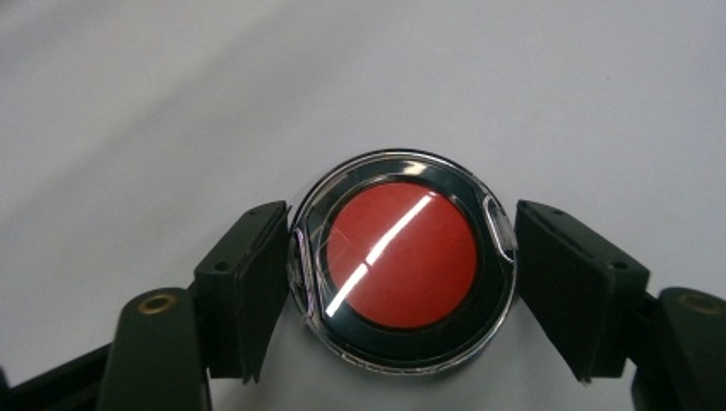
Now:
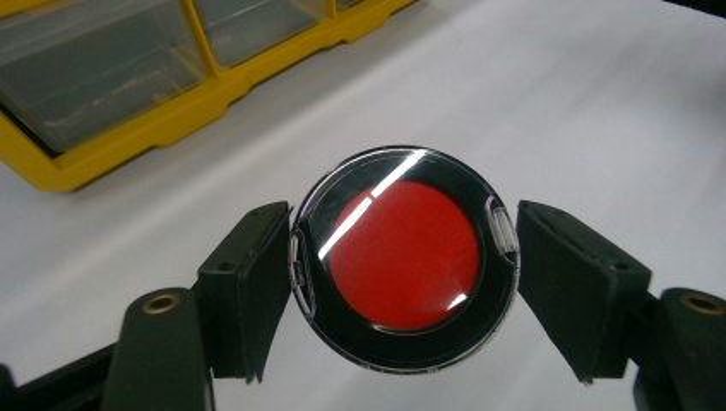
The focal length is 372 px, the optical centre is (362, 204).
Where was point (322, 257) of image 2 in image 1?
moved
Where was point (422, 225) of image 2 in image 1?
moved
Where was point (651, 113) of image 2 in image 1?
out of view
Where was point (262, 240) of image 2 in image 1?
on the gripper
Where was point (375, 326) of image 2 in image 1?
moved
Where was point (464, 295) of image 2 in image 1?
moved
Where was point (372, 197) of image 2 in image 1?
moved
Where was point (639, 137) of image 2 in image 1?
out of view
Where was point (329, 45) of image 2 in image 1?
out of view
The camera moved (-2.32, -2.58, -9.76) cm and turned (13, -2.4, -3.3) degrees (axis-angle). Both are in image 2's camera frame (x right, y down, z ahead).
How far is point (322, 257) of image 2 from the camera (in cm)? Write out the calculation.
Same point in image 1: it moved, so can't triangulate
Estimated depth ≈ 8.4 cm
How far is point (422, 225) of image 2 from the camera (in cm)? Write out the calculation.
Same point in image 1: it moved, so can't triangulate
Estimated depth ≈ 8.6 cm
